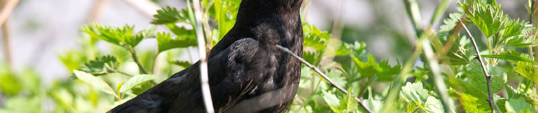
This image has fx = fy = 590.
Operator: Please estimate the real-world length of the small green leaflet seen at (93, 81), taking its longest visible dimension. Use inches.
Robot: Roughly 1.7 in.
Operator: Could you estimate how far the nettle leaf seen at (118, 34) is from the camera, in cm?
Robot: Roughly 54.3 cm.
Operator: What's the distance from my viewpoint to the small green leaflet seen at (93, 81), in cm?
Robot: Roughly 52.4 cm.
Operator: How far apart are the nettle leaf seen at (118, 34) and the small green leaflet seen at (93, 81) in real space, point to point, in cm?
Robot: Roughly 4.9 cm.
